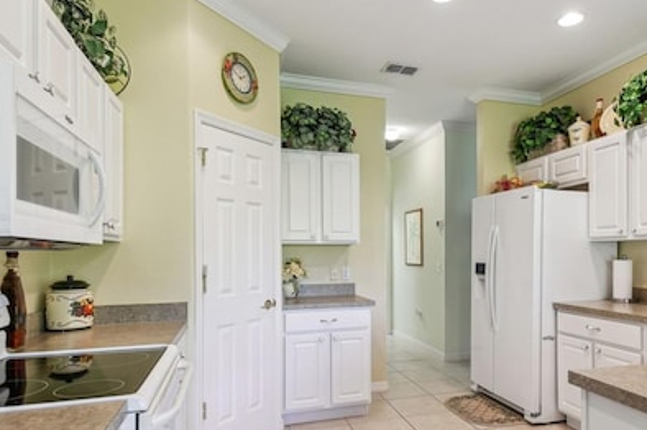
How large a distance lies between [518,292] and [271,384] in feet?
6.41

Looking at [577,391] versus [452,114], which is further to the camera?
[452,114]

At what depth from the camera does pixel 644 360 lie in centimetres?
239

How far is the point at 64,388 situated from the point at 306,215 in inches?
101

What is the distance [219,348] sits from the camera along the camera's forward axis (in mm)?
2832

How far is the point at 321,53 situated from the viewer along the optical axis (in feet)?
12.3

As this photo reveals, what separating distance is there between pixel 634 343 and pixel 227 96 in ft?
9.53

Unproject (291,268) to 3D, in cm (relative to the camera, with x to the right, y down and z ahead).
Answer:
(-24, 46, 393)

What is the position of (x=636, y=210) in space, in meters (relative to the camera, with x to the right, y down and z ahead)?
(2.11, -0.04, 2.85)

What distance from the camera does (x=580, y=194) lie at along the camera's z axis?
10.8 feet

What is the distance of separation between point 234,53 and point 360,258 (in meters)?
1.94

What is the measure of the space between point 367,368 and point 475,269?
1331mm

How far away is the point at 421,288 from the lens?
607 cm

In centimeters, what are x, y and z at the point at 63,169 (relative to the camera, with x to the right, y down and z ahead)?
(-82, -14, 168)

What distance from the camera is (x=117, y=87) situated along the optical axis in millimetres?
2749

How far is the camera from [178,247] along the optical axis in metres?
2.74

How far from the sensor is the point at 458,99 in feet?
15.2

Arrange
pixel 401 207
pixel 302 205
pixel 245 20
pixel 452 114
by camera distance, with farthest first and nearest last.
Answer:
pixel 401 207 → pixel 452 114 → pixel 302 205 → pixel 245 20

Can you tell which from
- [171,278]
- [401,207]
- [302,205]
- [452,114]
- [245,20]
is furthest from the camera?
[401,207]

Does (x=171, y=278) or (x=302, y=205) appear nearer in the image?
(x=171, y=278)

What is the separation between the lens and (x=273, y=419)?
3225mm

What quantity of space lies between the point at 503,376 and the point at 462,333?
1.82 meters

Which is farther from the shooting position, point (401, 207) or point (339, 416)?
point (401, 207)
